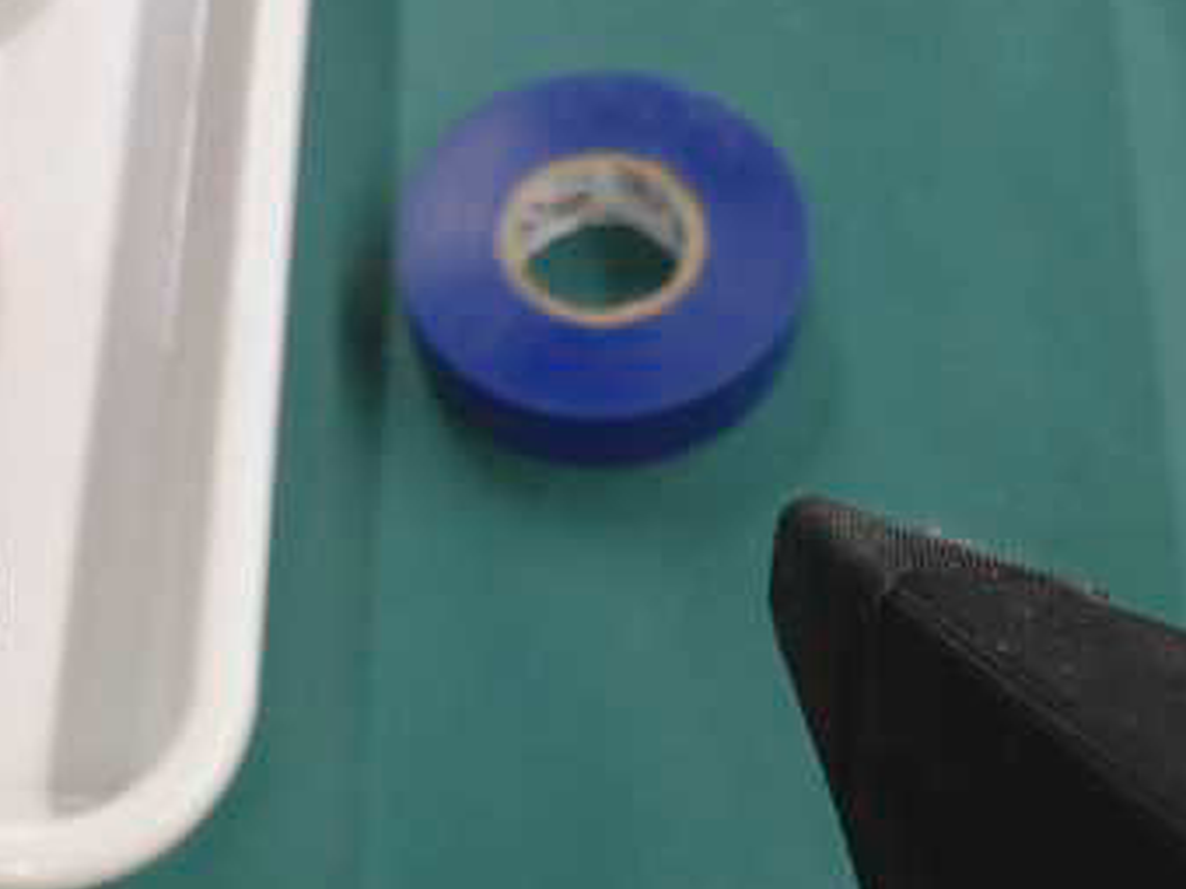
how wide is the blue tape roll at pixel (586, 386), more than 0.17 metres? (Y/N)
N
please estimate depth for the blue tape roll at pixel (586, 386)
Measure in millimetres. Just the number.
392
